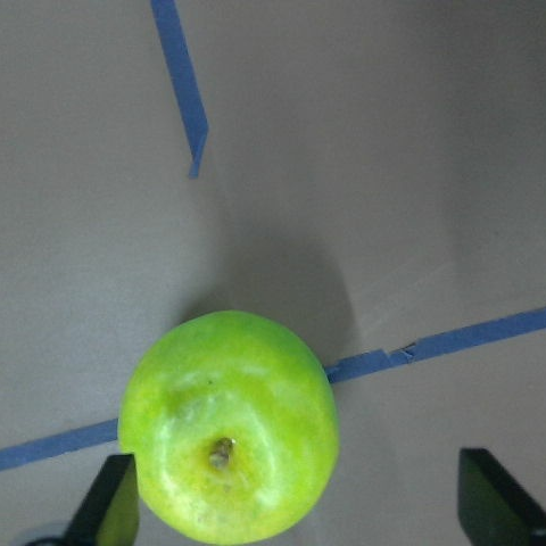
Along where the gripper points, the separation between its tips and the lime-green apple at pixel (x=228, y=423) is 1.3 centimeters.
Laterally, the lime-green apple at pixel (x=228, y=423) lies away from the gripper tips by 2.1 centimeters left.
